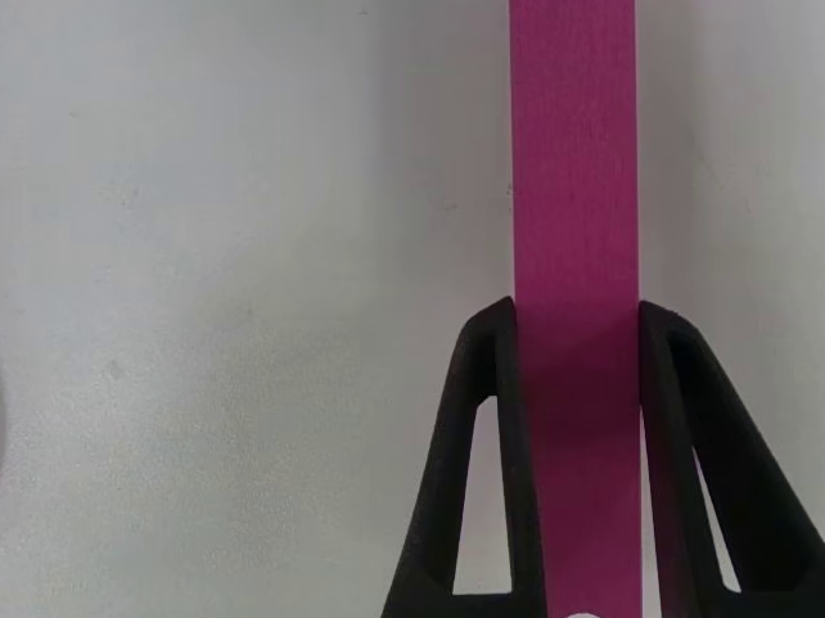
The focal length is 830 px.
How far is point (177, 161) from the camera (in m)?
0.138
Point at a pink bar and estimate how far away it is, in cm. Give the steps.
Location: (593, 271)
Endpoints: (517, 303), (638, 301)
Size in the image = √((638 − 517)² + (303 − 301)²) = 121 px
Actual size ≈ 1.7 cm
Depth = focal length × actual size ÷ size in the image = 830 × 1.7 ÷ 121 = 11.7 cm
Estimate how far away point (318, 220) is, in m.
0.140
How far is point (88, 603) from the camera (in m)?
0.147
